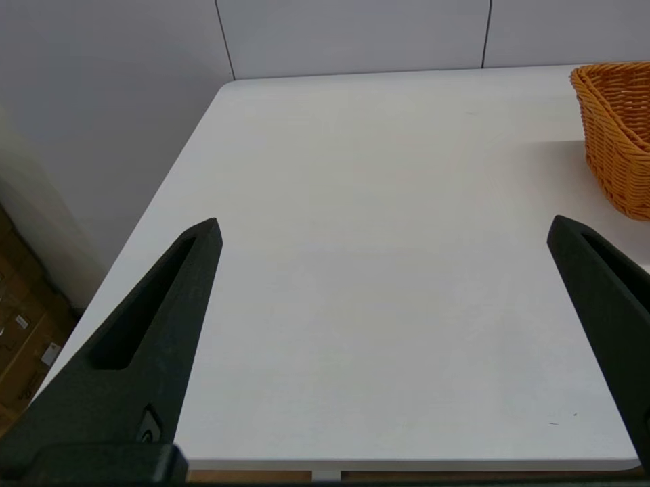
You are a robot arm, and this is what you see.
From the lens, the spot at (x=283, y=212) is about 448 mm away.
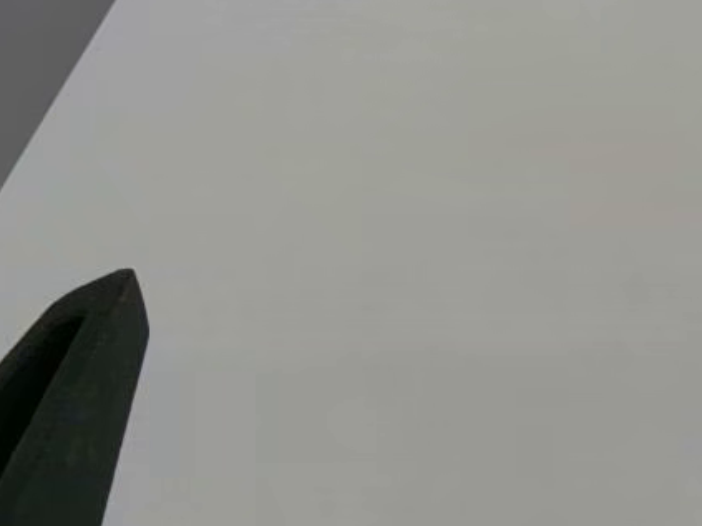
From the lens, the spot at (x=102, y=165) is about 522 mm away.
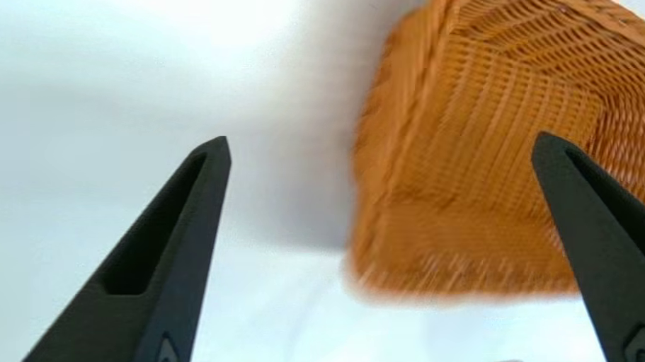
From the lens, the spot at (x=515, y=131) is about 352 mm away.
